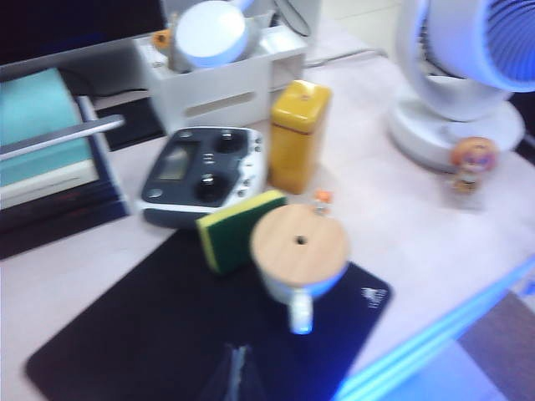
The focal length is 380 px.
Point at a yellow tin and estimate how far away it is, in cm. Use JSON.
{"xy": [298, 134], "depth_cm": 47.2}
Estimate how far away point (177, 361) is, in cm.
39.6
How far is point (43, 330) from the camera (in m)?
0.413
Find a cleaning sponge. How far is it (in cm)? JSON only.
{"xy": [238, 230], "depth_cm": 43.8}
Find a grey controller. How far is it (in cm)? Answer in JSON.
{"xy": [205, 171], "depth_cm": 50.2}
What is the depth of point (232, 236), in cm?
43.8
